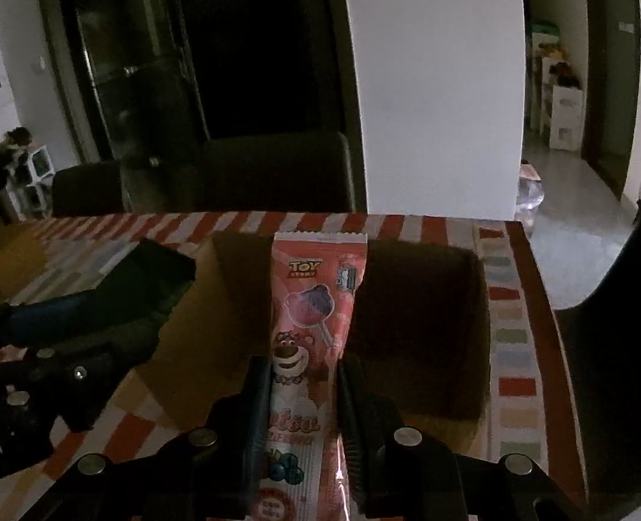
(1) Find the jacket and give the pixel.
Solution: This photo doesn't show any jacket.
